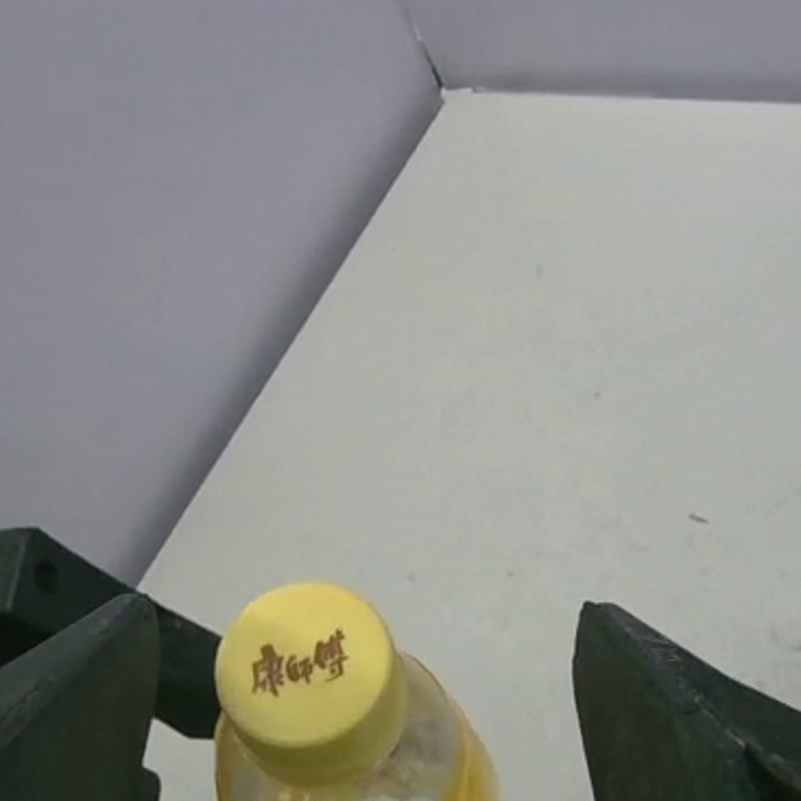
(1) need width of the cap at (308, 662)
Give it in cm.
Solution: Something like 3 cm.
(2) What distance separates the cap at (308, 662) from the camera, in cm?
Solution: 15 cm, roughly.
